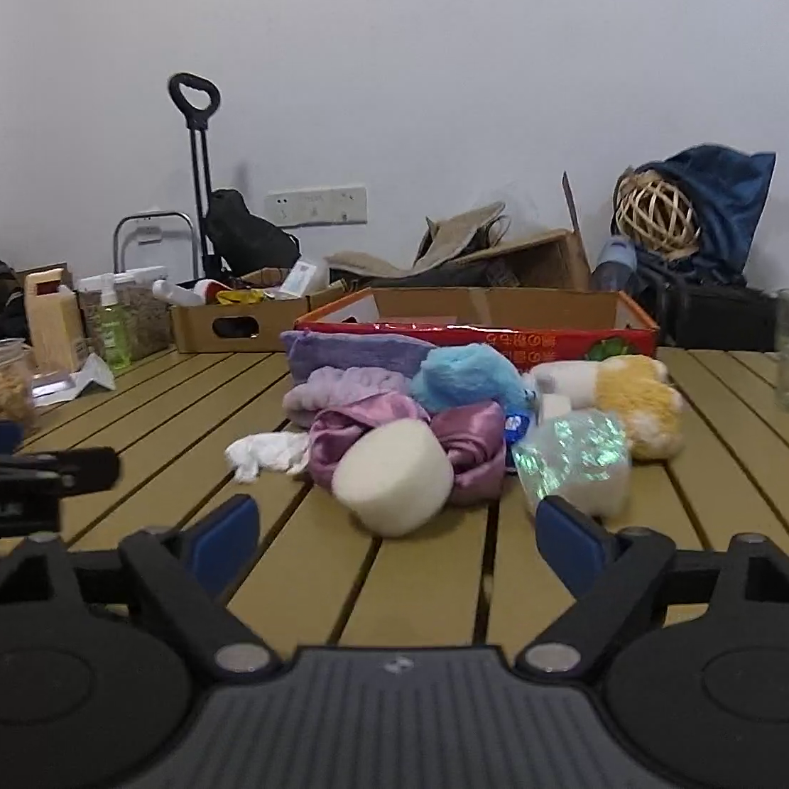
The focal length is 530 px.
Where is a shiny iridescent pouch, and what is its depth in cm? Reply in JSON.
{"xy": [577, 452], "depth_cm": 26.3}
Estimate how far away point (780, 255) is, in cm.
103.5
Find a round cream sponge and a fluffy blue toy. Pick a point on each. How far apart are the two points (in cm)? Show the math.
Round cream sponge: pixel (393, 486), depth ~ 26.1 cm
Fluffy blue toy: pixel (466, 381), depth ~ 36.6 cm
Offset across the image ~ 7.1 cm
Depth offset = 36.6 - 26.1 = 10.5 cm
Total distance = sqrt(offset across the image**2 + depth offset**2) = sqrt(7.1**2 + 10.5**2) = 12.7 cm
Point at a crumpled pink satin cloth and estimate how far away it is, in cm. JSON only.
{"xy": [470, 445], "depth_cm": 28.9}
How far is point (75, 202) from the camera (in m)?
1.334
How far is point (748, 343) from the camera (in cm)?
76.0
